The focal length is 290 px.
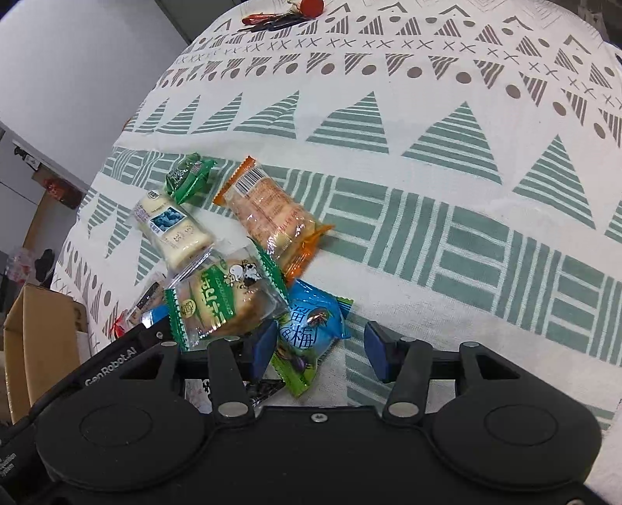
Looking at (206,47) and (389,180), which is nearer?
(389,180)

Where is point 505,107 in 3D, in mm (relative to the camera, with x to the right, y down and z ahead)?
(152, -120, 178)

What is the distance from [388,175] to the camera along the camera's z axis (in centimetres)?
19.3

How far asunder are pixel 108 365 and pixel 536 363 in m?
0.233

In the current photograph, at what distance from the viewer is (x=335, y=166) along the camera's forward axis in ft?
0.695

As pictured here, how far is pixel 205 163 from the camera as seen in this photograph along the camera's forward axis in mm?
246

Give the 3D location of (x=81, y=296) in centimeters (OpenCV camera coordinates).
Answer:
(-32.0, 5.6, 29.1)

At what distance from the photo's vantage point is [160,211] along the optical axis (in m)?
0.244

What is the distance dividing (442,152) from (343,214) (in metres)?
0.085

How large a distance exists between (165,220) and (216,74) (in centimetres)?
24.9

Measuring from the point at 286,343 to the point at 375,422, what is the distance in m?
0.106

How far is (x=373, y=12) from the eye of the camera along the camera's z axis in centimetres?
28.5

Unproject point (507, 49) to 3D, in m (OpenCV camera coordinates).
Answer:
(0.196, -0.214, 0.196)

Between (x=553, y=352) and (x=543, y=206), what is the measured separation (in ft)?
0.312

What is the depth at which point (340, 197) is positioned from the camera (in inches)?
7.89

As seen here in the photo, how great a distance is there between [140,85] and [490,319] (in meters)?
1.611

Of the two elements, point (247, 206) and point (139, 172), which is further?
point (139, 172)

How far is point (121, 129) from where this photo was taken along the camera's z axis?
1074 mm

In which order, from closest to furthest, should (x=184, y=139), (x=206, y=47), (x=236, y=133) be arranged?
(x=236, y=133)
(x=184, y=139)
(x=206, y=47)

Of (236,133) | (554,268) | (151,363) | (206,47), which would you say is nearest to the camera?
(151,363)

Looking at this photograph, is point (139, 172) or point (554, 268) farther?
point (139, 172)

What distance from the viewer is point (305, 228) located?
0.609ft

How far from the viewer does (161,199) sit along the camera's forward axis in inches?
10.22
